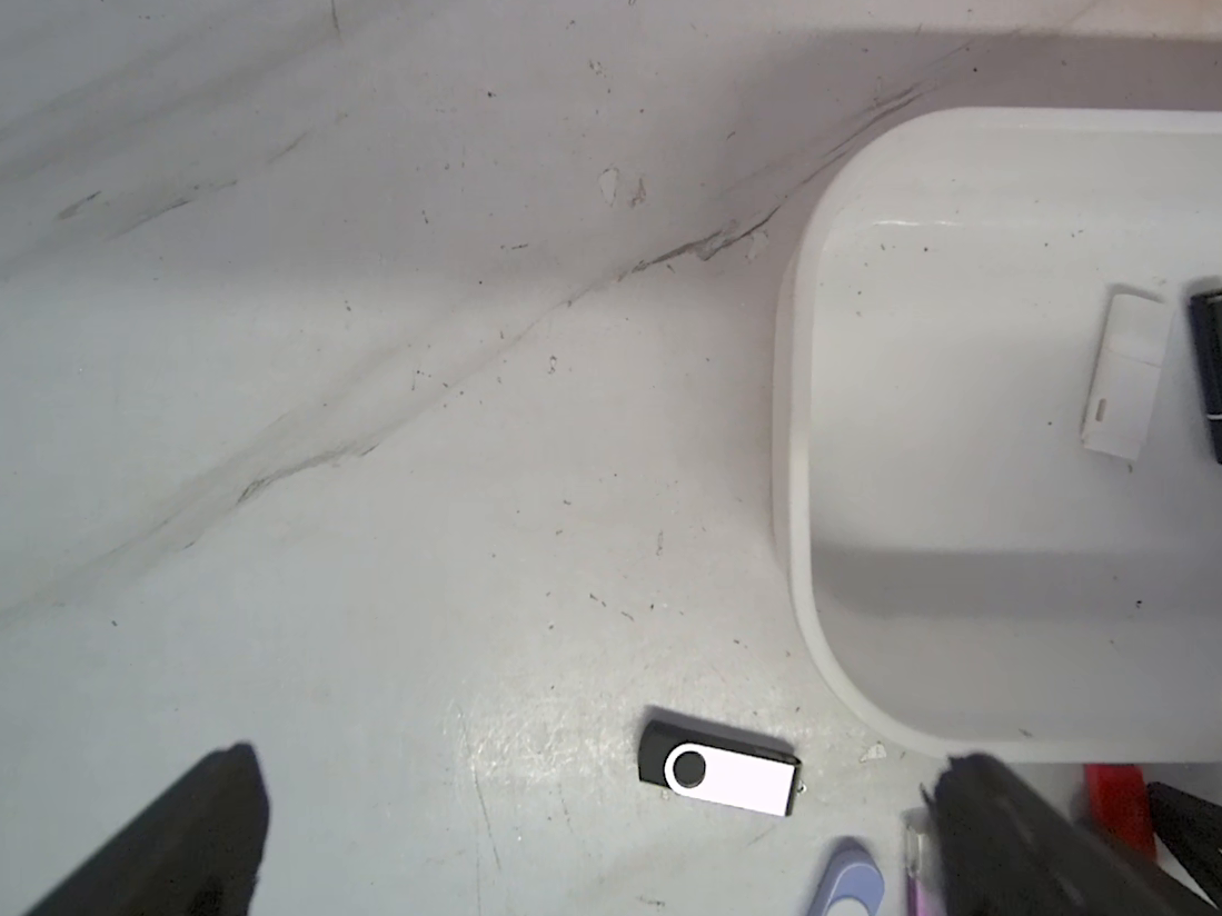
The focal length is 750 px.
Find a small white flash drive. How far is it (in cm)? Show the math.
Location: (1134, 332)
Edge pixels: (1108, 454), (1144, 297)
Apparent size = sqrt((1144 - 1108)^2 + (454 - 297)^2) = 161 px
True size: about 5.3 cm
Distance = focal length * true size / apparent size = 750 * 5.3 / 161 = 24.7 cm
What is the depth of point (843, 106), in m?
0.265
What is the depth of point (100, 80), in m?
0.255
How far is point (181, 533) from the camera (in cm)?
25.5
